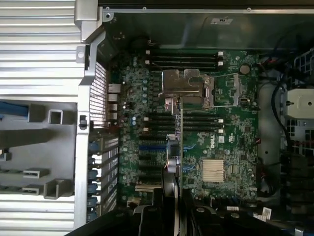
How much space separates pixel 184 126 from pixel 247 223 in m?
0.313

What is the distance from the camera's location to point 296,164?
0.341 meters

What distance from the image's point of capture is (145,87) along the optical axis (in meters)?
0.397

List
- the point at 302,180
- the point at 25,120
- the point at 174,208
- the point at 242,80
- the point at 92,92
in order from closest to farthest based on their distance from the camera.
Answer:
the point at 174,208, the point at 92,92, the point at 302,180, the point at 242,80, the point at 25,120

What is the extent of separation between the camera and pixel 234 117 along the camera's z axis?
39.5 centimetres

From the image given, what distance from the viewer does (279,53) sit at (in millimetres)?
388

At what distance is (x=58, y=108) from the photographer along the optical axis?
42.3 cm

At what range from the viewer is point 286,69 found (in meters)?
0.380

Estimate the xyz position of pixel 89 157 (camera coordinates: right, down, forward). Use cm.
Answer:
(-8.9, 4.9, 25.7)

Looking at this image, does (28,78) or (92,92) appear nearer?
(92,92)

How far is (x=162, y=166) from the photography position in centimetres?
39.7

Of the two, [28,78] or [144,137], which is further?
[28,78]

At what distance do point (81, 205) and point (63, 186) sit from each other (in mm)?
180

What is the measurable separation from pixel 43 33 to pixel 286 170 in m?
0.588

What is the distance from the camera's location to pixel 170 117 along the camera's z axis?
1.297ft

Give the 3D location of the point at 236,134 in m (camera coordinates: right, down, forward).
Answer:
(0.164, 0.029, 0.394)

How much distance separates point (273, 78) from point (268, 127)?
100 mm
